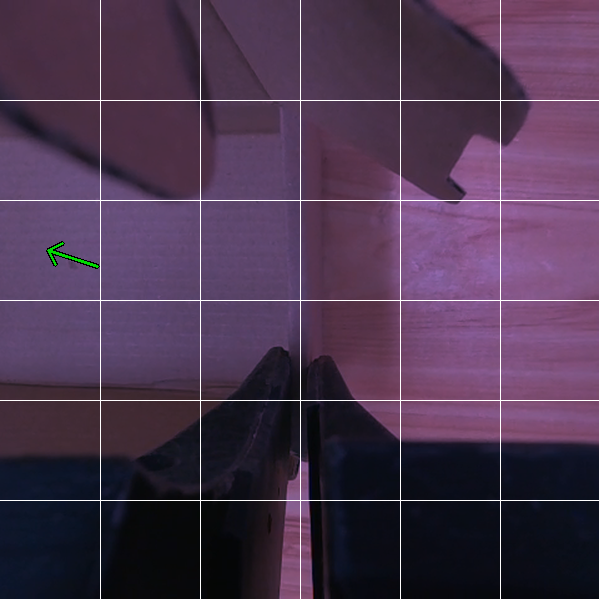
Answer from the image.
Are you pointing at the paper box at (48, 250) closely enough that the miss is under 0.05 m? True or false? false
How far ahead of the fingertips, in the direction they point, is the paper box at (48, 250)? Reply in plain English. Roughly 0.05 m ahead of the tips.
